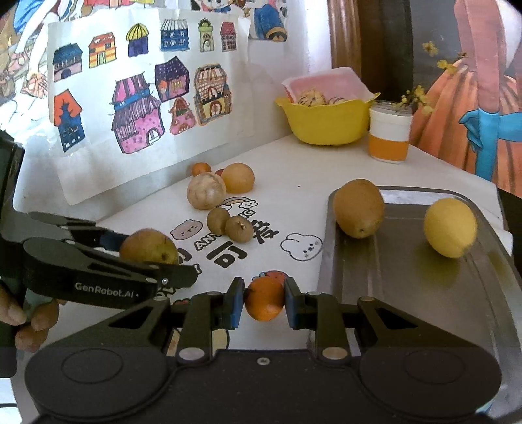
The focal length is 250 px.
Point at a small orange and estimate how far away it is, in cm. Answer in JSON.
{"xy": [265, 292], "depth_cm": 12.7}
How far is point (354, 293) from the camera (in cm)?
18.5
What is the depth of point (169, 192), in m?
0.364
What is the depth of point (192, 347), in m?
0.059
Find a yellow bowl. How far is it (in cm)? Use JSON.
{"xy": [338, 124], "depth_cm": 40.8}
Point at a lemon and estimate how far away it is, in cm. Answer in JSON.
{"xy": [450, 222], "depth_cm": 17.3}
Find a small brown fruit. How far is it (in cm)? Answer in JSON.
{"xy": [238, 228], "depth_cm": 24.1}
